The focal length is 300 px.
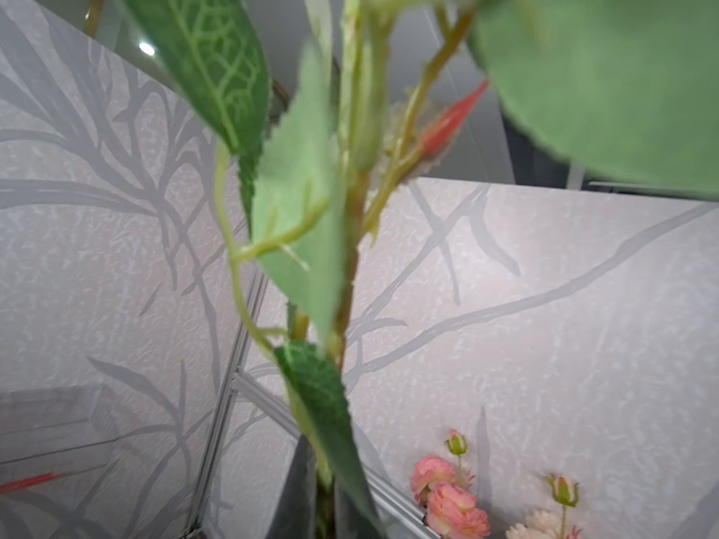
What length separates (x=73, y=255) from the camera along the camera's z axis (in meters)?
0.453

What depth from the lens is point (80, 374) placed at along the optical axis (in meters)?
0.499

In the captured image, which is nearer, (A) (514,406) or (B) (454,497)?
(B) (454,497)

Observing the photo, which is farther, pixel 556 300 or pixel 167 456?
pixel 167 456

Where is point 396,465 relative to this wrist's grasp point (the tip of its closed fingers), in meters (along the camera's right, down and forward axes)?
(0.077, 0.293, 0.486)

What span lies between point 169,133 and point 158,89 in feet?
0.224

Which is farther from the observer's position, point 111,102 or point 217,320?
point 217,320

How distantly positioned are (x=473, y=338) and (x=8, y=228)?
2.437 feet

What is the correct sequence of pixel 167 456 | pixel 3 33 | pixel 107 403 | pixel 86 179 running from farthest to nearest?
pixel 167 456 > pixel 107 403 > pixel 86 179 > pixel 3 33

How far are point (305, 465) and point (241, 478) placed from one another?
2.817 ft

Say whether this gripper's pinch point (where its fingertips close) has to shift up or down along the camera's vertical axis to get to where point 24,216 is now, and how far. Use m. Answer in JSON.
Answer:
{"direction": "up", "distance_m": 0.125}

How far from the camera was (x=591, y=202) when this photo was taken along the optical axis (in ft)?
1.626

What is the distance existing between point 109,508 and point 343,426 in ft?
2.878

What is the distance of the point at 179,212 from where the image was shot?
58.6 centimetres

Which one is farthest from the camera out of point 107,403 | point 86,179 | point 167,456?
point 167,456

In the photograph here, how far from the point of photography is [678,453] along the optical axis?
16.82 inches

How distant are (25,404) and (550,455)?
836 mm

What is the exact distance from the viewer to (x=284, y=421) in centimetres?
68.3

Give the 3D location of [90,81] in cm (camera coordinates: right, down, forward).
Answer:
(-41.8, -27.2, 42.3)

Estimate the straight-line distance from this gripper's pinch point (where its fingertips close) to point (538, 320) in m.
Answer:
0.504

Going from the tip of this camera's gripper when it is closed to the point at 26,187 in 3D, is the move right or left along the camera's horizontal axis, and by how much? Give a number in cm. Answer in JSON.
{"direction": "left", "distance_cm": 47.9}

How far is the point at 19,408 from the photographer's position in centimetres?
43.0

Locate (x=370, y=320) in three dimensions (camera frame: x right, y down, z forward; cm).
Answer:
(1.9, 9.9, 64.3)

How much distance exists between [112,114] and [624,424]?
2.867ft

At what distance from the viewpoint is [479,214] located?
22.32 inches

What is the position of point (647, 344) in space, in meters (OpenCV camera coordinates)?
(0.375, 0.093, 0.451)

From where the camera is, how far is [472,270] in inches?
22.13
